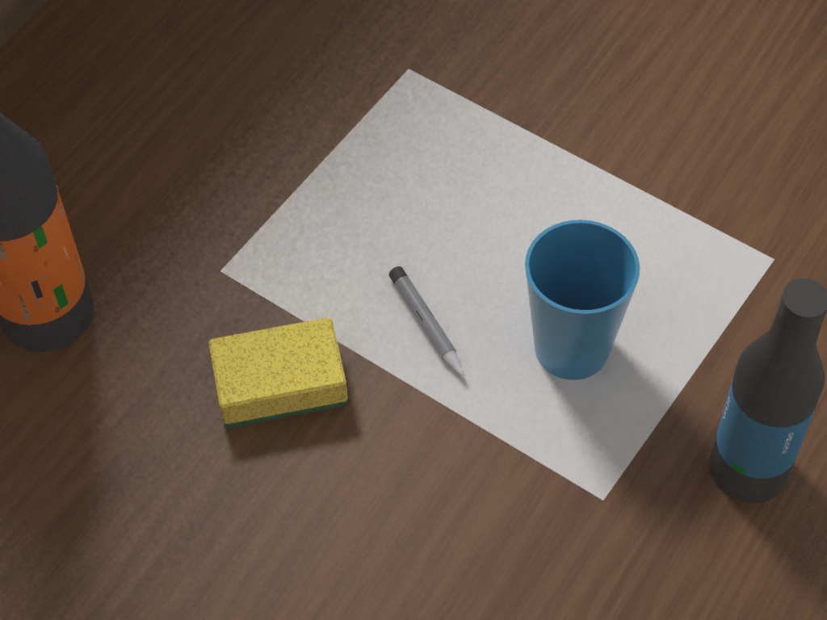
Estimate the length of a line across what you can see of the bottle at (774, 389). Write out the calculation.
Physical span ≈ 5.8 cm
Edge pixels: (733, 376), (816, 403)
Span in the image = √((816 - 733)² + (403 - 376)²) = 87 px
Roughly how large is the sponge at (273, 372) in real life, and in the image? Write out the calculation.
Physical span ≈ 9.7 cm
Edge pixels: (215, 384), (341, 360)
Span in the image = √((341 - 215)² + (384 - 360)²) = 128 px
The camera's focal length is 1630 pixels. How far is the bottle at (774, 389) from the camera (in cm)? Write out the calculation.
Depth = focal length · physical span / span in the image = 1630 · 5.8 / 87 = 108.7 cm
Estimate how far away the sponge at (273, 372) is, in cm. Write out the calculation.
Depth = focal length · physical span / span in the image = 1630 · 9.7 / 128 = 123.5 cm
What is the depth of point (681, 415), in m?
1.260
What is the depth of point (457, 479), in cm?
123.2
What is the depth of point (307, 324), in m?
1.270
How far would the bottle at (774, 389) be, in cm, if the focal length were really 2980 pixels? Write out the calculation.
Depth = focal length · physical span / span in the image = 2980 · 5.8 / 87 = 198.7 cm
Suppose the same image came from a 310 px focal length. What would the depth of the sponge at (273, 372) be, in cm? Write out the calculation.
Depth = focal length · physical span / span in the image = 310 · 9.7 / 128 = 23.5 cm
